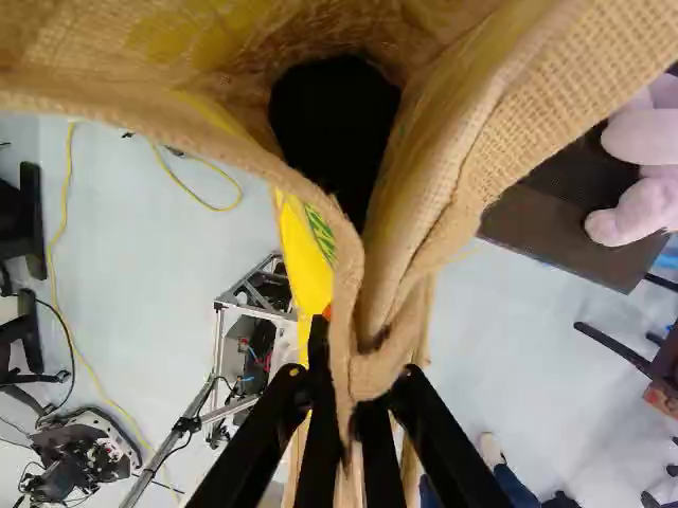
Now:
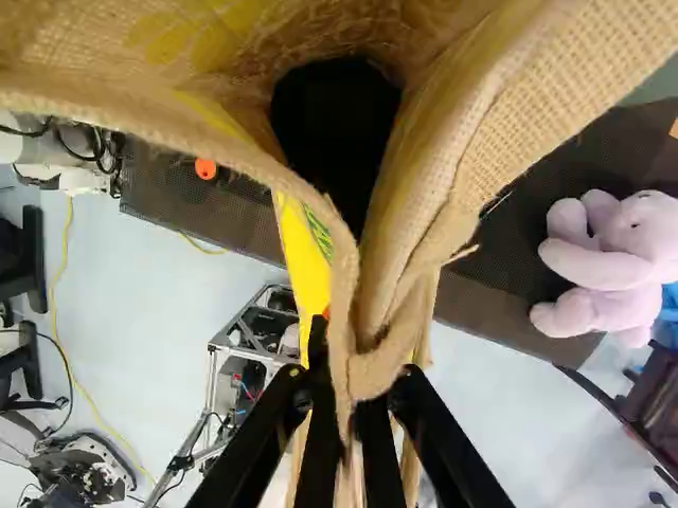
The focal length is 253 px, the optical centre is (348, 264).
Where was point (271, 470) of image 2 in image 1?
on the gripper
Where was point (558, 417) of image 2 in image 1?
[577, 385]
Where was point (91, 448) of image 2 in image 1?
[95, 423]
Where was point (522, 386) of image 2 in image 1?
[541, 353]
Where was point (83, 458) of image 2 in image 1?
[86, 434]
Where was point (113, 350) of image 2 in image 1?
[116, 318]
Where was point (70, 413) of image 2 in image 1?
[72, 387]
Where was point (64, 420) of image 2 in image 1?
[66, 395]
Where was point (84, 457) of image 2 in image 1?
[87, 433]
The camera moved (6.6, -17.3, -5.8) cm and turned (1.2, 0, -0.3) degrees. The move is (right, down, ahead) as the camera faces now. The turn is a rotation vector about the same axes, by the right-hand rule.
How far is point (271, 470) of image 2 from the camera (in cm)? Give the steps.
In image 1: it moves with the camera, so can't triangulate
Depth ≈ 10.6 cm
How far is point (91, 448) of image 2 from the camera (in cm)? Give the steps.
In image 1: (95, 423)
Lens distortion: too large to triangulate
Depth ≈ 151.6 cm
